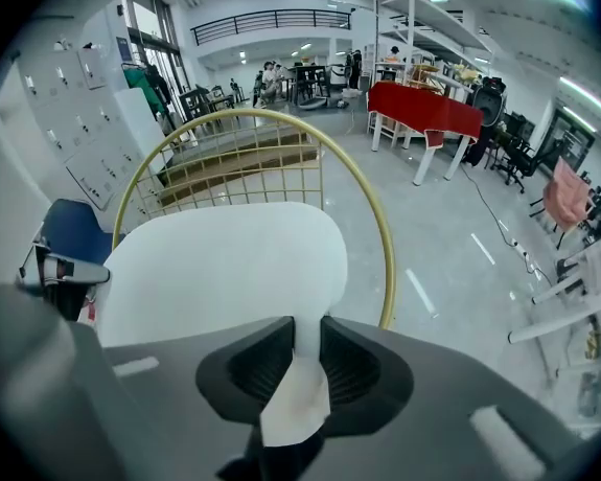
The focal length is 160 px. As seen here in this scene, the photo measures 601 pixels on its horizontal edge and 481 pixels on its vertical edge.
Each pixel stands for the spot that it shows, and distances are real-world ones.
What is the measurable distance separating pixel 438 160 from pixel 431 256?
5.084 feet

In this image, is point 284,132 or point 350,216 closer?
point 350,216

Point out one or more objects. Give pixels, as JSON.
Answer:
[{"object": "cushion", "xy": [214, 271]}]

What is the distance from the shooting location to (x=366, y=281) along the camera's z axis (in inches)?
28.66

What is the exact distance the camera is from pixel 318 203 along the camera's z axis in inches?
43.22

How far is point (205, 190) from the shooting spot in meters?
1.392

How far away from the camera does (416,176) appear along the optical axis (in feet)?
3.613

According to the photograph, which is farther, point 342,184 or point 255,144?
point 255,144

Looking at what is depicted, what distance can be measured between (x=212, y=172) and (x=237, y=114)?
153.8cm

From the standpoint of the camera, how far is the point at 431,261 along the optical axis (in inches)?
28.70

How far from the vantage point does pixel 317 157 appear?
1503mm

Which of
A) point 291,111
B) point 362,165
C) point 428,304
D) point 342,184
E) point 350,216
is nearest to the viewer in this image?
point 428,304

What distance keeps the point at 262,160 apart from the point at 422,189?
57.92 inches

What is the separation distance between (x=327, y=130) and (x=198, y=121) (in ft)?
6.956

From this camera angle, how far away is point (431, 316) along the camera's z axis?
57.1 cm

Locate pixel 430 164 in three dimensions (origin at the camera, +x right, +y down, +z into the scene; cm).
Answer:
(142.5, -85.3, 134.2)

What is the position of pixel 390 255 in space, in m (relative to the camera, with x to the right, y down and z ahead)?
(0.111, 0.019, 0.177)

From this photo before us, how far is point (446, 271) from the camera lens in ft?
2.228
